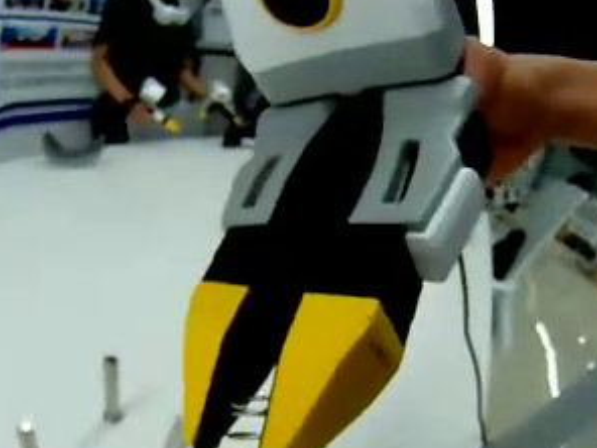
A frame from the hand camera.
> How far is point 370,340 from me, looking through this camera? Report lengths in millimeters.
92 mm
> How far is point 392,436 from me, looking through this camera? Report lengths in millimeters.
332 mm
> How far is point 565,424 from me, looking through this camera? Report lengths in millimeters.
287 mm
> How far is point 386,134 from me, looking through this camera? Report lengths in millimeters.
130 mm
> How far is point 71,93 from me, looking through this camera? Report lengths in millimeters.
2257 mm
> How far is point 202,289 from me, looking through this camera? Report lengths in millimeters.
121 mm
